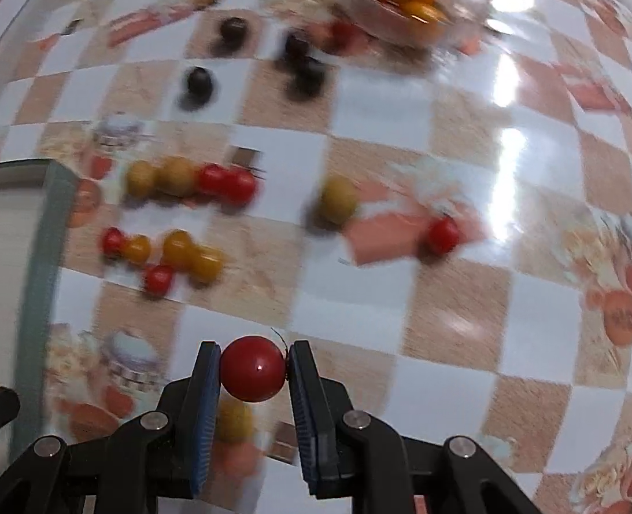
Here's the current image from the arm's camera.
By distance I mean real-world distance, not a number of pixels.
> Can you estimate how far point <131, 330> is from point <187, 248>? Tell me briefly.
Roughly 7.0 centimetres.
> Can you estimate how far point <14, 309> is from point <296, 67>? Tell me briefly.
Roughly 28.9 centimetres.
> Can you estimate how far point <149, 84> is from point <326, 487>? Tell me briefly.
Roughly 30.1 centimetres.
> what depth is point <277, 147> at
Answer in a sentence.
I'd say 22.8 centimetres.
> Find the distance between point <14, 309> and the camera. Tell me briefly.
Maybe 20.9 centimetres.
